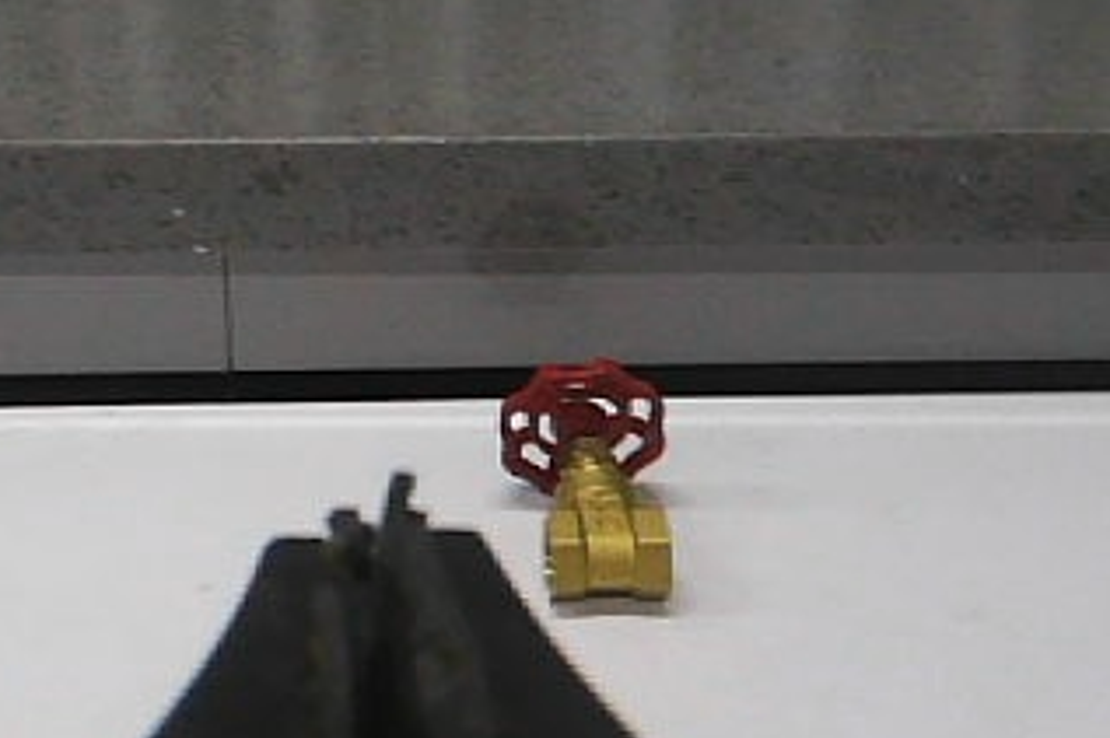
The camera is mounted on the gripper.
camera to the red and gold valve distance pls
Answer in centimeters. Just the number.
52.3

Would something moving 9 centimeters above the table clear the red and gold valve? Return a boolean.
True

